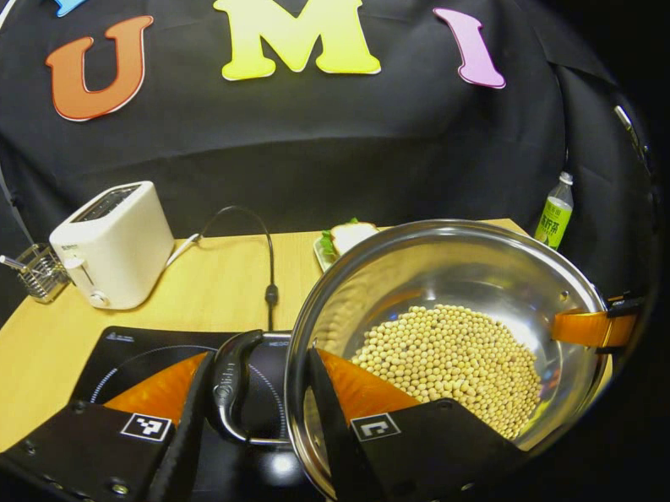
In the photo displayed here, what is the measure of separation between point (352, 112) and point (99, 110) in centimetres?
57.0

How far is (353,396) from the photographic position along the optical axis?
9.9cm

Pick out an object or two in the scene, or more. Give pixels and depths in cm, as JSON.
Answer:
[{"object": "pot", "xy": [449, 295], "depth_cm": 25.0}, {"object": "induction cooktop", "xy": [128, 348], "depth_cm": 21.3}]

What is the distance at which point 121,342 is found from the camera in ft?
0.716

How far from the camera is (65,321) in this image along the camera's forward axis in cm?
25.8

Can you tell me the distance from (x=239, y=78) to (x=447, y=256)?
0.523 meters

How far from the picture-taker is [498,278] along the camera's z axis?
0.790 feet

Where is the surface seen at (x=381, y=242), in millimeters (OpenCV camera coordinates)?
(38, -7, 214)

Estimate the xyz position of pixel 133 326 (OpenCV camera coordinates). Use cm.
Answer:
(-27.9, 13.2, 29.4)

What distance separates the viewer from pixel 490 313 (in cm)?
23.4

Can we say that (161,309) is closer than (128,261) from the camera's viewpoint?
No

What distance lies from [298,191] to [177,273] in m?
0.323

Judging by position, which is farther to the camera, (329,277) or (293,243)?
(293,243)

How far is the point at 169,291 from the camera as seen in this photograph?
0.372 m

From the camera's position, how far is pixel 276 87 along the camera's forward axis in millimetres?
449

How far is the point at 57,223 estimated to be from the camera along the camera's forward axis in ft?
1.414

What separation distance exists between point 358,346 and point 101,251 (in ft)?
1.083

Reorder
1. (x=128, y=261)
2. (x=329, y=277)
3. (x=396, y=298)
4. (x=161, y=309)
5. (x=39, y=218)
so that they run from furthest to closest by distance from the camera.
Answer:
(x=39, y=218) > (x=161, y=309) > (x=128, y=261) > (x=396, y=298) > (x=329, y=277)
